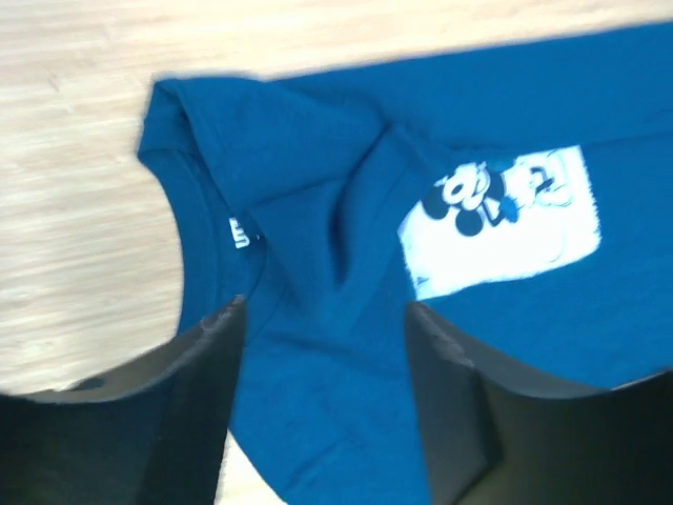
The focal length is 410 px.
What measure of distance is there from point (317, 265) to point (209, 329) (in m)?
0.19

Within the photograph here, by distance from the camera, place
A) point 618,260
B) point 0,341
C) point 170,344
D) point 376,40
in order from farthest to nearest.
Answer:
point 618,260
point 376,40
point 0,341
point 170,344

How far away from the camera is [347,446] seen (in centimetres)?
31.6

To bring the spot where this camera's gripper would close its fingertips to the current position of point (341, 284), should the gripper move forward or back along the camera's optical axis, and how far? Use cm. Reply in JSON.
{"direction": "forward", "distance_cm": 13.2}

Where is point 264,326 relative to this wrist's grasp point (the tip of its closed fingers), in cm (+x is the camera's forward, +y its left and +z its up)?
(16.3, 5.2, -3.6)

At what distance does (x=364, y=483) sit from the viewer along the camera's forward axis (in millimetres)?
316

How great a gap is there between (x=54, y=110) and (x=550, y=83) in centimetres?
40.4

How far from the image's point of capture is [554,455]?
2.19 inches

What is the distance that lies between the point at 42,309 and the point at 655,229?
513 mm

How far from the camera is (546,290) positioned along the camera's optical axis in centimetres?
35.4

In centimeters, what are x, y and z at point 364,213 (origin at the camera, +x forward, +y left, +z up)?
(31.6, -2.0, 3.2)

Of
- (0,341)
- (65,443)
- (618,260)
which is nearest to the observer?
(65,443)

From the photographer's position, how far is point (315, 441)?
12.33 inches

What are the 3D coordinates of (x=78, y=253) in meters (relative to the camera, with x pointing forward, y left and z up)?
(0.293, 0.186, 0.001)

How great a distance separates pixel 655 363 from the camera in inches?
14.48

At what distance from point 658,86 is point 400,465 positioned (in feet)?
1.36

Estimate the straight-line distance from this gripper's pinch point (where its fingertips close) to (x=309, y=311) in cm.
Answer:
16.7

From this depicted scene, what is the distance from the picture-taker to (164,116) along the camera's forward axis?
11.94 inches

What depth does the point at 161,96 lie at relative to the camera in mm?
305

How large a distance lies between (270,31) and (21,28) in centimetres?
17.8

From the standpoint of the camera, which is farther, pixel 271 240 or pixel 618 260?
pixel 618 260

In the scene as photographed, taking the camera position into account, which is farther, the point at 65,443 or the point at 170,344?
the point at 170,344

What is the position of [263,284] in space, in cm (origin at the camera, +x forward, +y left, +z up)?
(31.3, 5.6, -2.2)

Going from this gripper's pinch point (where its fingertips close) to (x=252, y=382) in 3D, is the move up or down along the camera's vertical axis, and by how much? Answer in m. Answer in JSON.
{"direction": "down", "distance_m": 0.077}

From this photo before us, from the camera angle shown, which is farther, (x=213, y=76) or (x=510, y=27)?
(x=510, y=27)

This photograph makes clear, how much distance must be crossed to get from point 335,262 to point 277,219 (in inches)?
2.27

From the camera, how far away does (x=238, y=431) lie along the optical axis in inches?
12.01
